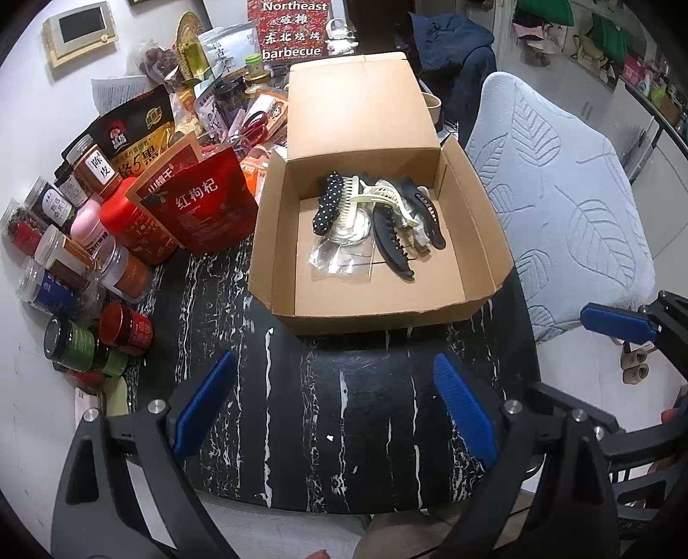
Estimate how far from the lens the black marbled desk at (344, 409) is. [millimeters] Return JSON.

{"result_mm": 298}

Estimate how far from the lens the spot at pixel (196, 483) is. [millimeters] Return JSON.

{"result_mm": 266}

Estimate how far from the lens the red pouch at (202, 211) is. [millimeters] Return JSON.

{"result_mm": 344}

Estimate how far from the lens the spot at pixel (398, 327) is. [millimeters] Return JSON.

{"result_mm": 324}

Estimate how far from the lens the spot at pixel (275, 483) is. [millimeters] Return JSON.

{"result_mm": 261}

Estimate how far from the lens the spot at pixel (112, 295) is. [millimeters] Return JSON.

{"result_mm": 355}

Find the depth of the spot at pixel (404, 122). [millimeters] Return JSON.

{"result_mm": 357}

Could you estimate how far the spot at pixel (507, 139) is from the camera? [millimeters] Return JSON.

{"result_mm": 337}

